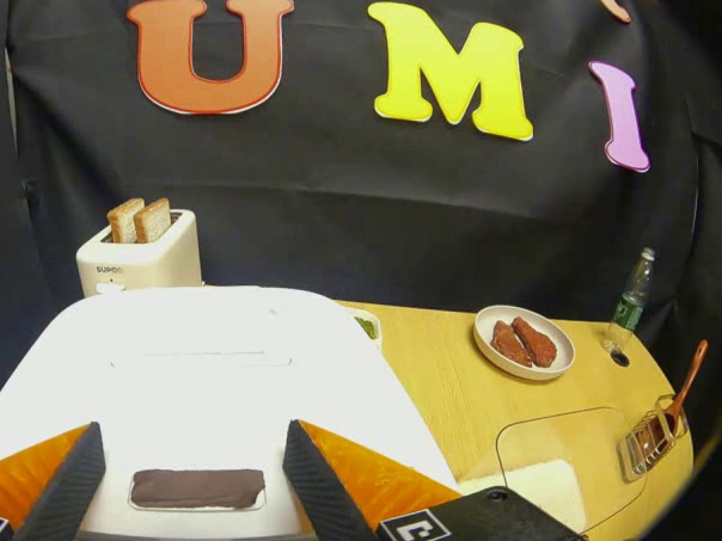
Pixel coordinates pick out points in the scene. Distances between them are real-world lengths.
Going straight from the spot at (165, 25) to the spot at (534, 343) covers 859 millimetres.
Straight-line distance, the spot at (476, 165) to the spot at (90, 40): 755 millimetres.
Seen from the camera, the spot at (454, 356) lies at a depth of 539 millimetres.
